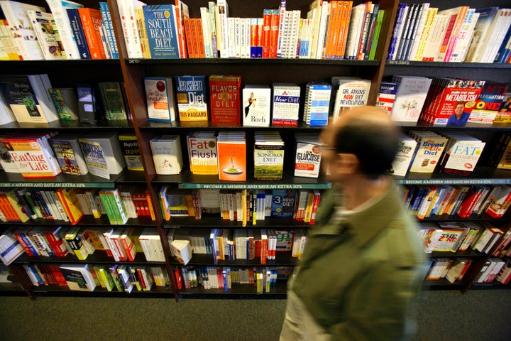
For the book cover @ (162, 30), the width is thirteen centimetres.
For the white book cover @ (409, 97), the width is fourteen centimetres.
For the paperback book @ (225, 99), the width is fifteen centimetres.
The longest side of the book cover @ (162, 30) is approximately twenty-three centimetres.
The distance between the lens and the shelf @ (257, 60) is one hundred twenty-two centimetres.
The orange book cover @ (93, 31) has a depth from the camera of one hundred twenty centimetres.
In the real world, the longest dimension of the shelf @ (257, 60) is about one hundred twelve centimetres.
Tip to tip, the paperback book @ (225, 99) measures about twenty-three centimetres.
